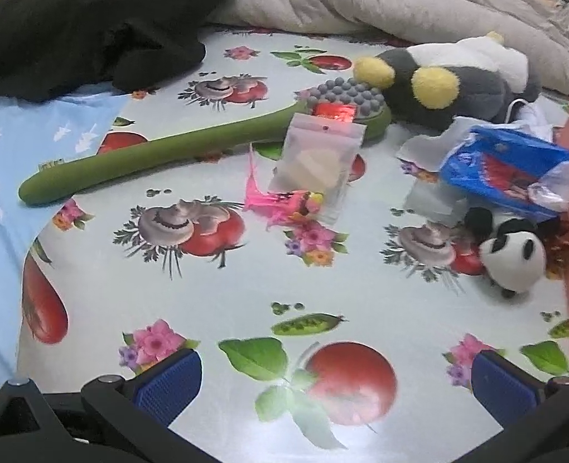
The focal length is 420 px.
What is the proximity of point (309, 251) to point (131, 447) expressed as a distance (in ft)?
1.036

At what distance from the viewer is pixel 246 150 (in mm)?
480

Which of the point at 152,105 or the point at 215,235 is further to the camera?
the point at 152,105

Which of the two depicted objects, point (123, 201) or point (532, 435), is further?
point (123, 201)

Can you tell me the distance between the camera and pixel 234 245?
37.6 centimetres

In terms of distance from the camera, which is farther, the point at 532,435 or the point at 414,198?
the point at 414,198

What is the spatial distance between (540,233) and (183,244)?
34.7 cm

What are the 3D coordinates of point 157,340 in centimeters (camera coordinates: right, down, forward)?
(-9.9, 8.2, 30.4)

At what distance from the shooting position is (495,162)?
0.403m

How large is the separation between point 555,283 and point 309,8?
0.624m

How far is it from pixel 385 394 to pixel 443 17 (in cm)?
68.7

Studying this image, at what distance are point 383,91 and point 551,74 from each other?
44.7 cm

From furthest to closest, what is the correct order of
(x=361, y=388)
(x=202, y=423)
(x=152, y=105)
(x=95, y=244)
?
(x=152, y=105) > (x=95, y=244) > (x=361, y=388) > (x=202, y=423)

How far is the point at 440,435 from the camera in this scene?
262 millimetres

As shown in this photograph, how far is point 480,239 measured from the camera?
40.4cm

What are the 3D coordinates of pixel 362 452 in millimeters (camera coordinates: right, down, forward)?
(51, 151, 254)

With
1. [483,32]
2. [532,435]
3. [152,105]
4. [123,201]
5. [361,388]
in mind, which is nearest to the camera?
[532,435]

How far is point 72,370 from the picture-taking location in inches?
10.45

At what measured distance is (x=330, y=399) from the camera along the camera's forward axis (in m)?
0.281

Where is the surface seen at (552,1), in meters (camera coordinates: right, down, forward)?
(0.854, -0.791, 1.018)

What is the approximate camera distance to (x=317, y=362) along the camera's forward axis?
302 mm

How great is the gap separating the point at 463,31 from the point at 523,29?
146 millimetres

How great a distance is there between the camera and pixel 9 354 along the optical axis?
0.275 m
